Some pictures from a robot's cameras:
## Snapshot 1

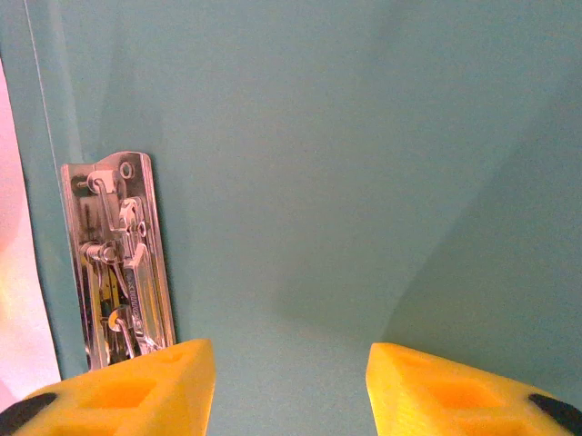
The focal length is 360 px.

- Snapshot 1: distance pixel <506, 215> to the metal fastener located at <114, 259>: 11.6 cm
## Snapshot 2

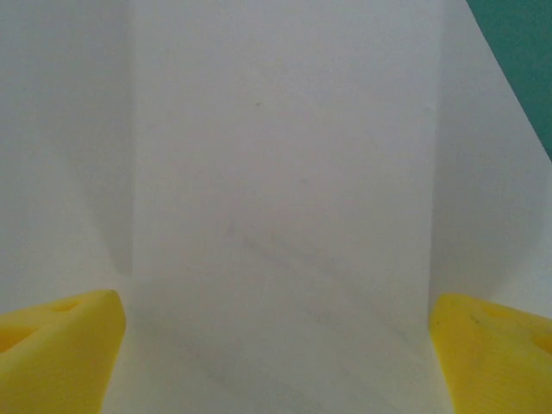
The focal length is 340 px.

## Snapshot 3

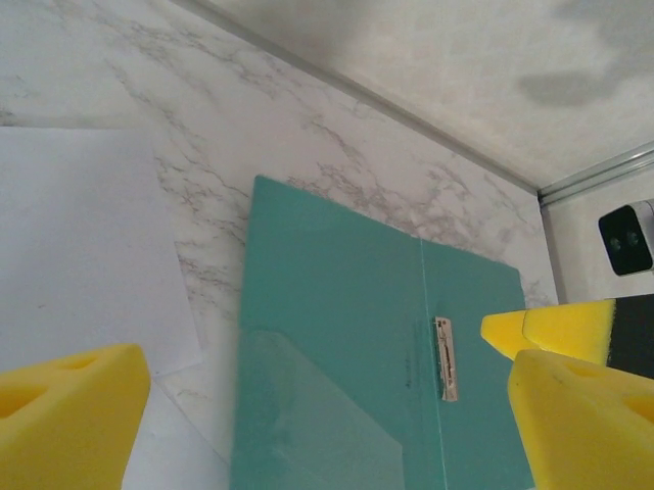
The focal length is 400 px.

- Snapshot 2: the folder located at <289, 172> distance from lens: 9.8 cm
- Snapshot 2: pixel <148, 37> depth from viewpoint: 10.3 cm
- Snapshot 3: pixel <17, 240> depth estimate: 28.2 cm
